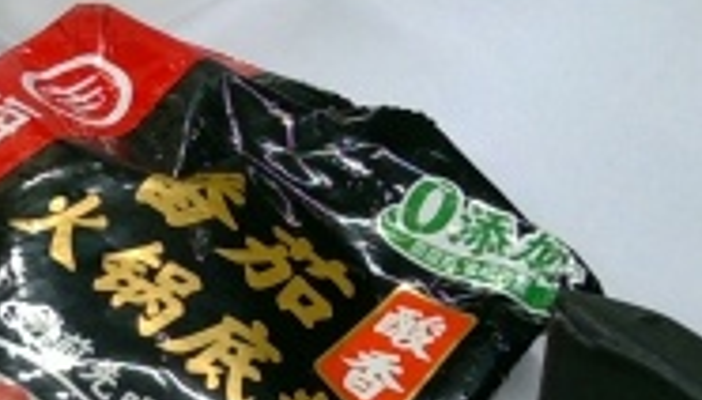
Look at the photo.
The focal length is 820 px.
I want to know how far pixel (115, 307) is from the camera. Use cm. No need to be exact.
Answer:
14 centimetres
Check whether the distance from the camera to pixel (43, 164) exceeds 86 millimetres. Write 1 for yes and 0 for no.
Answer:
1
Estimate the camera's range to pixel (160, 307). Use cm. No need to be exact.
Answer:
14 centimetres
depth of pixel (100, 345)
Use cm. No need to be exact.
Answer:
13 centimetres
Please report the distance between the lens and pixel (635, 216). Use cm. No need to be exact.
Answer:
24 centimetres
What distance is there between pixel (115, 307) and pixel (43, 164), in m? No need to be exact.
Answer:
0.04 metres
